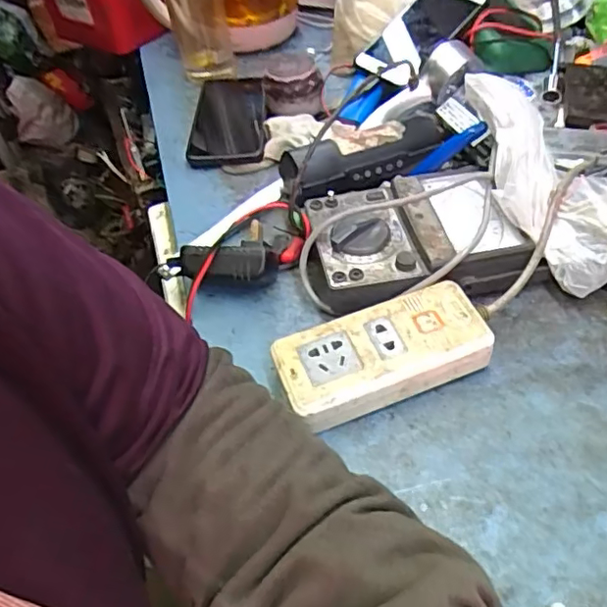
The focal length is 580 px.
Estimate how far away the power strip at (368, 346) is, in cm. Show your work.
Endpoints: (283, 392), (482, 317)
True span ~ 15.3 cm
Span in the image = sqrt((482 - 283)**2 + (392 - 317)**2) = 213 px
Depth = focal length * true span / span in the image = 580 * 15.3 / 213 = 41.7 cm
